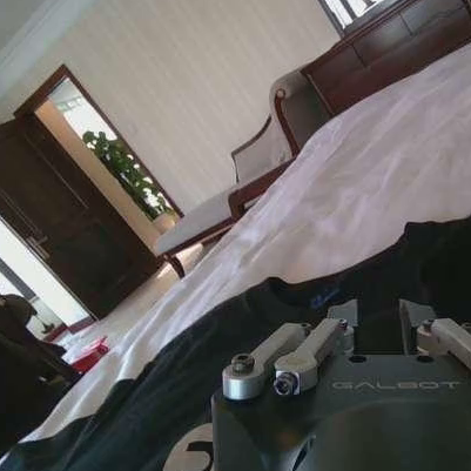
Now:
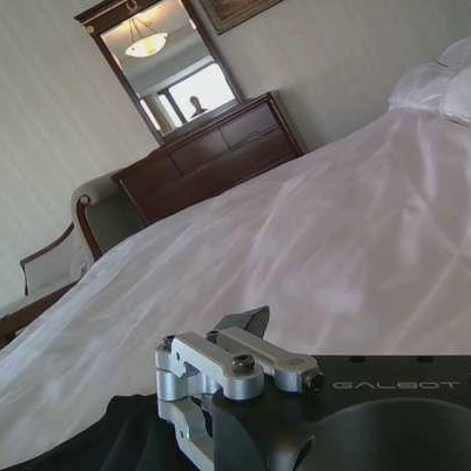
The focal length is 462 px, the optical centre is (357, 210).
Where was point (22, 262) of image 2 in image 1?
[232, 154]
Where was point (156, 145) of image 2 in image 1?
[338, 37]
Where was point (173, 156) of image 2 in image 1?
[355, 47]
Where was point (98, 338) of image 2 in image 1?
[350, 188]
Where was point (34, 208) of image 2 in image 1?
[237, 105]
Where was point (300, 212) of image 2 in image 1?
out of view
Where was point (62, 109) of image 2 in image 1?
[254, 9]
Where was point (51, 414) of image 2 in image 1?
[336, 241]
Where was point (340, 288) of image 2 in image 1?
out of view
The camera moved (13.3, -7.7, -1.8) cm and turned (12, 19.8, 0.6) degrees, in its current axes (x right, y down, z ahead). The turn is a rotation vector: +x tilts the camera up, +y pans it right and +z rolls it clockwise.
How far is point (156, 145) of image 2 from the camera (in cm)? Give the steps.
Same point in image 1: (338, 37)
Lens distortion: small
Corrected for the turn = (338, 37) rotated by (-12, -19.8, -0.6) degrees = (173, 134)
Parallax in x = 173 − 156 = 17 px
Pixels from centre = 173 − 357 = -184 px
Depth = (focal length × move right − pixels from centre × move ahead) ÷ parallax = (462 × 13.3 − (-184) × (-1.8)) ÷ 17 = (6144.6 − 331.2) ÷ 17 = 5813.4 ÷ 17 = 342.0 cm
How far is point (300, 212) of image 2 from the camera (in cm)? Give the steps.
Same point in image 1: out of view, so can't triangulate
Depth by eye ≈ 72.8 cm
